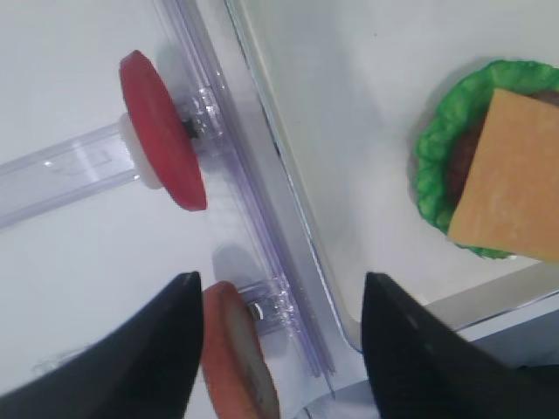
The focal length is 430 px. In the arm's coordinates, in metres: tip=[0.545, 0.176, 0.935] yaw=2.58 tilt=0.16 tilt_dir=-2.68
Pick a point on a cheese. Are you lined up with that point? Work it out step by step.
Cheese: at (507, 211)
Going straight down, the gripper lands at: (259, 179)
Error right in the picture ≈ 0.134 m
Error up in the picture ≈ -0.012 m
Picture right, in the arm's axes = (cos(yaw), sin(yaw)) = (cos(2.58), sin(2.58)) = (-0.846, 0.533)
Picture up, in the arm's axes = (-sin(yaw), cos(yaw)) = (-0.533, -0.846)
Move = error right × picture right + error up × picture up = 0.134 × (-0.846, 0.533) + (-0.012) × (-0.533, -0.846) = (-0.107, 0.082) m
New position = tip + move = (0.545, 0.176) + (-0.107, 0.082) = (0.438, 0.258) m
Distance to move = √((-0.107)² + 0.082²) = 0.135 m
Lined up (within 0.02 m)? 0.135 ≥ 0.02, so no
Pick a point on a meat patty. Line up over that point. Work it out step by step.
Meat patty: at (465, 147)
Going straight down, the gripper lands at: (259, 179)
Error right in the picture ≈ 0.117 m
Error up in the picture ≈ 0.021 m
Picture right, in the arm's axes = (cos(yaw), sin(yaw)) = (cos(2.58), sin(2.58)) = (-0.846, 0.533)
Picture up, in the arm's axes = (-sin(yaw), cos(yaw)) = (-0.533, -0.846)
Move = error right × picture right + error up × picture up = 0.117 × (-0.846, 0.533) + 0.021 × (-0.533, -0.846) = (-0.110, 0.045) m
New position = tip + move = (0.545, 0.176) + (-0.110, 0.045) = (0.435, 0.221) m
Distance to move = √((-0.110)² + 0.045²) = 0.119 m
Lined up already (within 0.02 m)? 0.119 ≥ 0.02, so no
